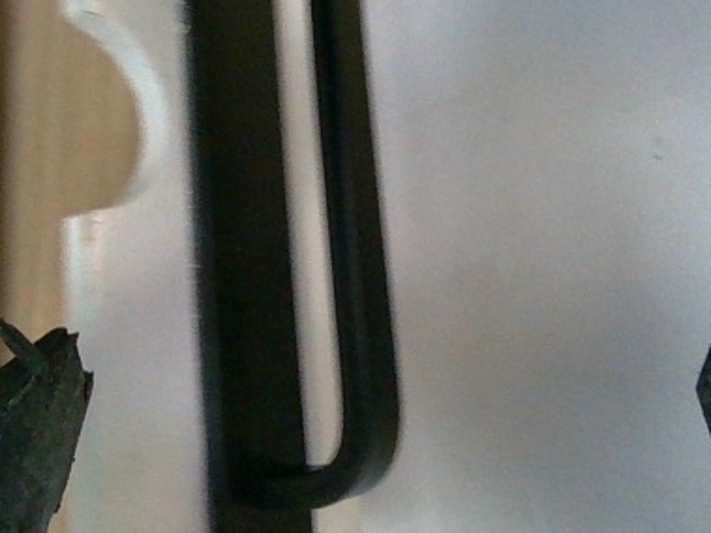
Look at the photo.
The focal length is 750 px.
[request] Robot self-check: advance 10 inches in gripper direction; still short of the white-fronted wooden drawer at 533,226?
[reply] no
[request] Is the white-fronted wooden drawer at 533,226 leftward or rightward of the gripper?
[reply] right
